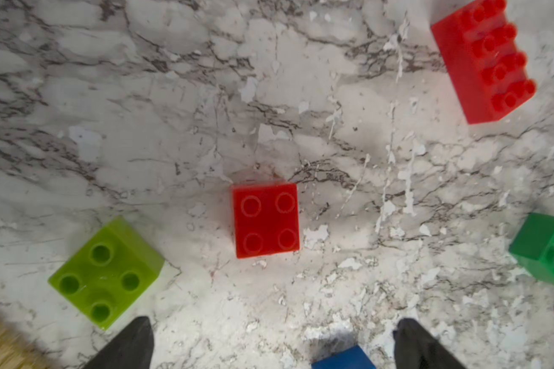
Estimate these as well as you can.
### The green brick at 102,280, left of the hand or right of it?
Left, no doubt.

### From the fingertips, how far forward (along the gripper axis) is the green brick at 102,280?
That'd be 2.7 cm.

